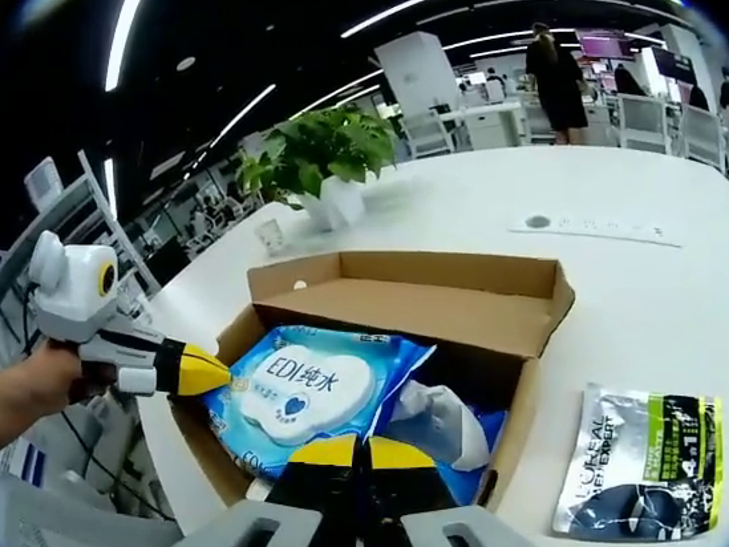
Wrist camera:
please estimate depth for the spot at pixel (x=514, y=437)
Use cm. 9.3 centimetres
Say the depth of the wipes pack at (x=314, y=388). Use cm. 15.7 centimetres
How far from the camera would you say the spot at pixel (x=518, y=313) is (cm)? 19.6 centimetres
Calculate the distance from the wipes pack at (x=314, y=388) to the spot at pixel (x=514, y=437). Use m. 0.115 metres
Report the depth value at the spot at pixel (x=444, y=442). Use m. 0.118 metres
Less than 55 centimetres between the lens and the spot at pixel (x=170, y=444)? yes
